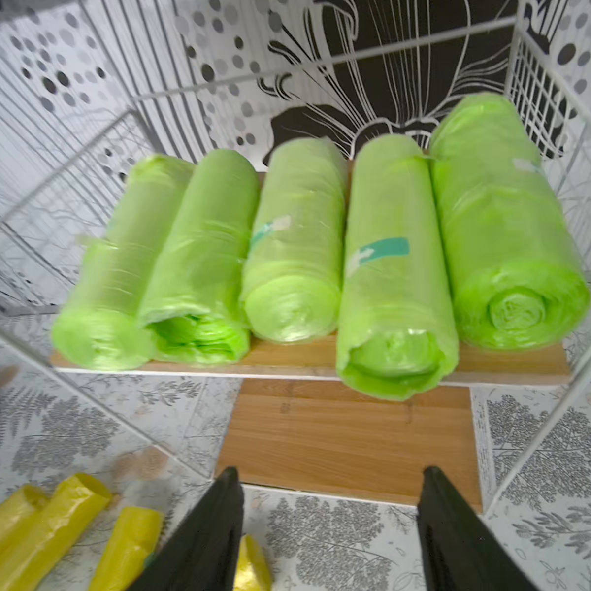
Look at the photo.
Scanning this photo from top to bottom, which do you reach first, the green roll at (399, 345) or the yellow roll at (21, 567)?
the green roll
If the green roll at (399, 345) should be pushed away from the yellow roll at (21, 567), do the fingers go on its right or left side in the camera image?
left
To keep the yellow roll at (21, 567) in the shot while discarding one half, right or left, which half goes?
right
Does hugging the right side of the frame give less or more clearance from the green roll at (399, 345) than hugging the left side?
less
